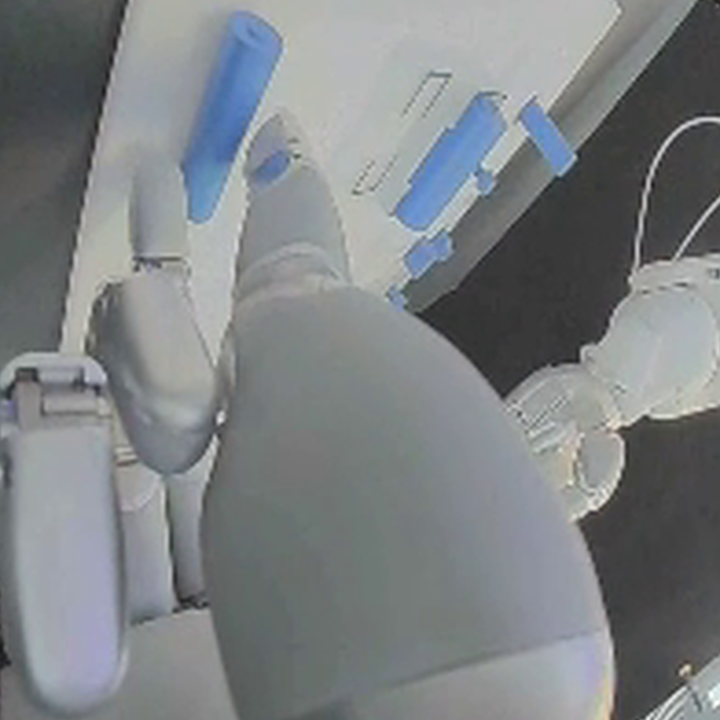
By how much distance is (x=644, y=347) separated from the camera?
1.296 feet

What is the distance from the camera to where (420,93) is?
189 millimetres

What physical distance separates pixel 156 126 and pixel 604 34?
1.182ft

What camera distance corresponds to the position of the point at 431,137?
21.6 centimetres

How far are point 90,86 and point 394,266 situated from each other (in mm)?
294

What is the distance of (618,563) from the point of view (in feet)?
3.441

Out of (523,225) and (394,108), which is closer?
(394,108)

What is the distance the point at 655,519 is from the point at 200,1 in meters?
1.210

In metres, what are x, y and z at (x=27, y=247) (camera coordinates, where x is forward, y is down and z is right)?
(0.116, -0.024, -0.092)

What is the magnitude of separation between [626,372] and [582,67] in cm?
20.3

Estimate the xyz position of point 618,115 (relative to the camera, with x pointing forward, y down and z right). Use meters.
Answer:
(0.707, -0.294, 0.421)

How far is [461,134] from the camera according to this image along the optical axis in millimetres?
206

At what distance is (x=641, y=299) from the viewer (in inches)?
16.11

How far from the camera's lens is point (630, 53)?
0.478 meters

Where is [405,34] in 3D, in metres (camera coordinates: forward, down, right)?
(0.161, -0.091, 0.019)

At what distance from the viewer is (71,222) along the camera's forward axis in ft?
0.400

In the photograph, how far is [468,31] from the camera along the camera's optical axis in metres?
0.188

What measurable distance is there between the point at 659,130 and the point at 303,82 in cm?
75.2

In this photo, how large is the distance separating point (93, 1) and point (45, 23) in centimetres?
1.1
